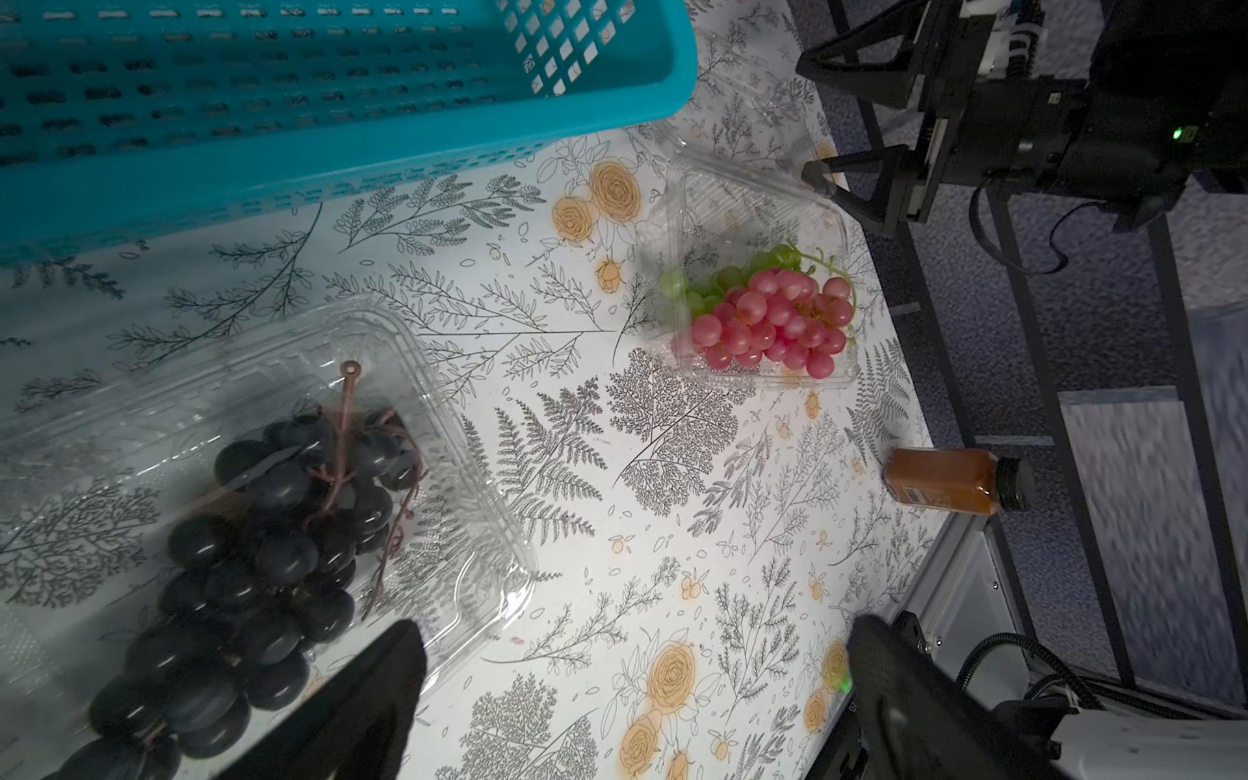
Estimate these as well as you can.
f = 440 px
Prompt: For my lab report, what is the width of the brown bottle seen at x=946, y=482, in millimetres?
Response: 55 millimetres

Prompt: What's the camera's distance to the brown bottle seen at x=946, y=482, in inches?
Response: 15.6 inches

